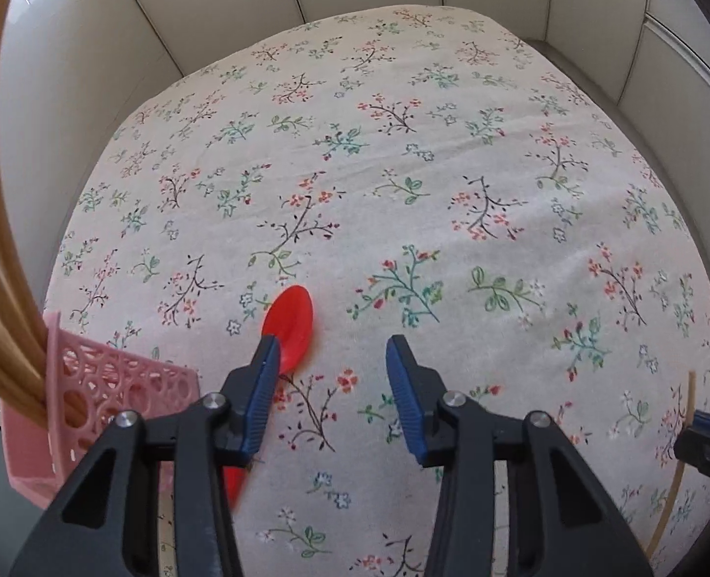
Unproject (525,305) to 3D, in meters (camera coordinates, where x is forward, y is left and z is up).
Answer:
(0.143, -0.091, -0.010)

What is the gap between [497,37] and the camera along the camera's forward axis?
0.798 feet

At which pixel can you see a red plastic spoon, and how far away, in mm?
[292,321], 150 mm

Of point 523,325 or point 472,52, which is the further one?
point 472,52

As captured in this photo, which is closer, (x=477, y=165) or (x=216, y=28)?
(x=477, y=165)

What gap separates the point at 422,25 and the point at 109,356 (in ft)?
1.438

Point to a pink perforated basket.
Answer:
(115, 385)

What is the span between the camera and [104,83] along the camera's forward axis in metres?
0.332

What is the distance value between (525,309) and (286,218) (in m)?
0.155

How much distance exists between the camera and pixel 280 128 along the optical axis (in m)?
0.226

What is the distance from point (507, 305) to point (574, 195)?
0.329ft

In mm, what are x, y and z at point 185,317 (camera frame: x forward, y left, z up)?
(170, 107, -20)

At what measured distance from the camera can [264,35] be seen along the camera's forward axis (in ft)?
1.868

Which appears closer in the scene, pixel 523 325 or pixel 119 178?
pixel 523 325

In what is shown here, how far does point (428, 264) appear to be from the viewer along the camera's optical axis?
0.160 meters

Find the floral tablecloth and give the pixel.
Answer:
[394, 179]

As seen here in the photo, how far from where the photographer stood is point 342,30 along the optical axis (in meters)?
0.271

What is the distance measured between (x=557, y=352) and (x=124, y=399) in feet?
0.677

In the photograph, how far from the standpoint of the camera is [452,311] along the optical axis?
149 mm

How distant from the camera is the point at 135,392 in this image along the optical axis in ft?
0.333
